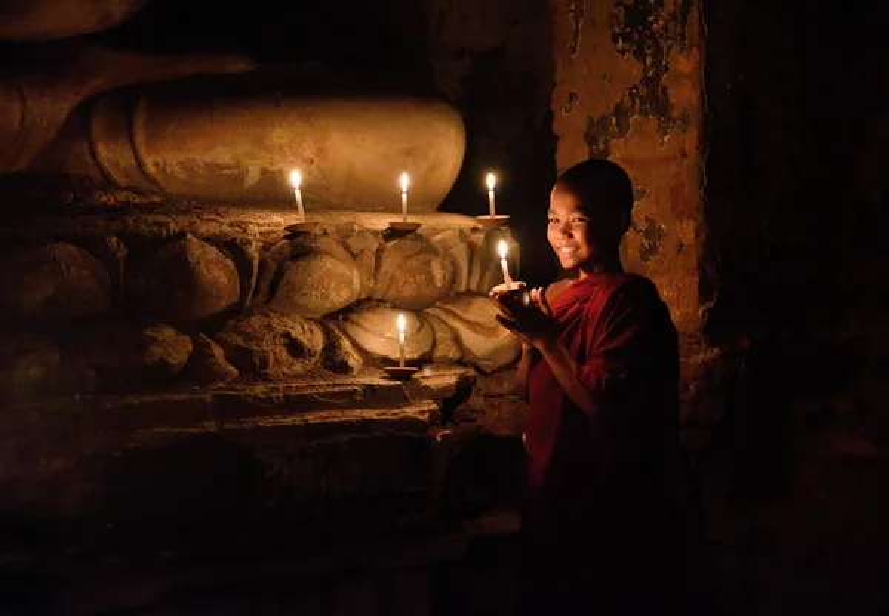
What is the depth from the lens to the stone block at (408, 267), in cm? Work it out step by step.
Edge pixels: (376, 272), (454, 272)
Physical span across the view ≈ 27.0 cm
Span in the image = 454 − 376 = 78 px
Focal length ≈ 920 px
Depth = focal length × physical span ÷ span in the image = 920 × 27.0 ÷ 78 = 318.5 cm
